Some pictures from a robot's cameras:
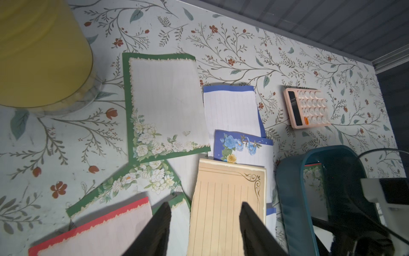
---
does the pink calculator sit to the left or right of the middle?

right

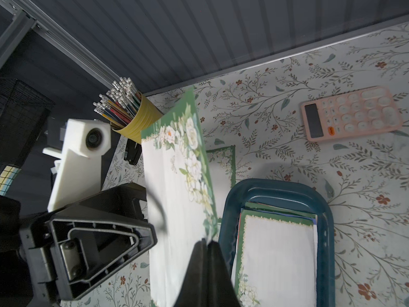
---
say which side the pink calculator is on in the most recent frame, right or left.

right

